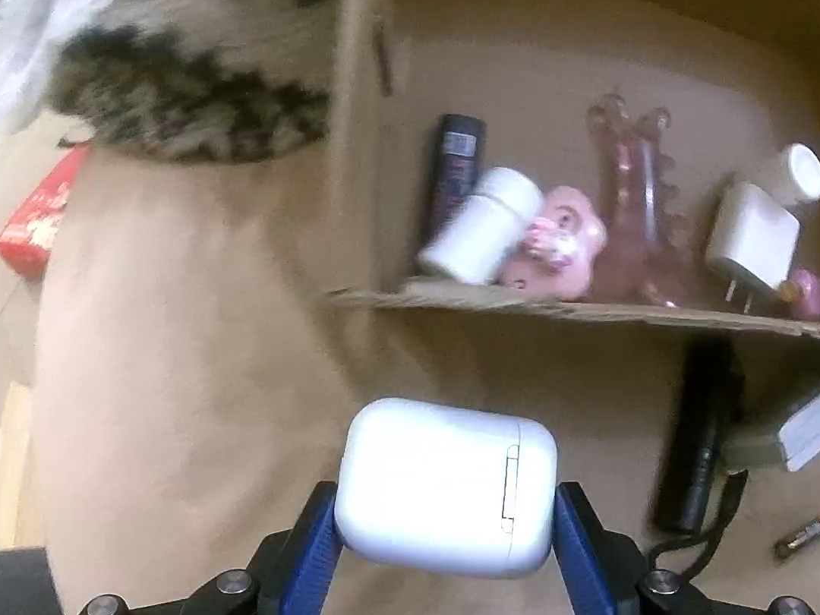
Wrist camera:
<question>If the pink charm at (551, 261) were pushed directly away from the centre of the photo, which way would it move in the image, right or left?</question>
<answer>right</answer>
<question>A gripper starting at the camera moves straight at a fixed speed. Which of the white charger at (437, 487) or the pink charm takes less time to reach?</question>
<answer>the white charger</answer>
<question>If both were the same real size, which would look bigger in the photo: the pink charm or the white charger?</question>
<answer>the white charger</answer>
